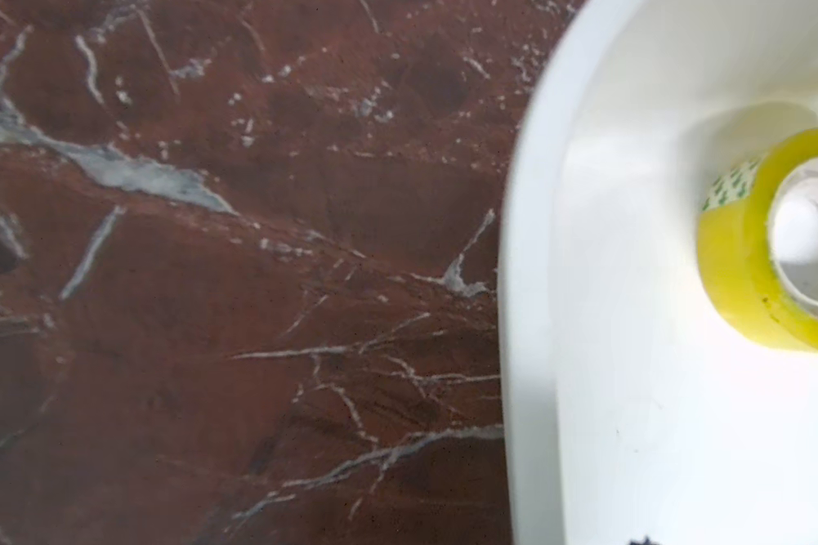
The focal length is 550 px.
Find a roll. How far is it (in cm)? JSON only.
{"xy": [815, 213], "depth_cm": 14.2}
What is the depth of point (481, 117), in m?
0.134
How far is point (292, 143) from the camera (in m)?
0.127
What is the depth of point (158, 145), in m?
0.123
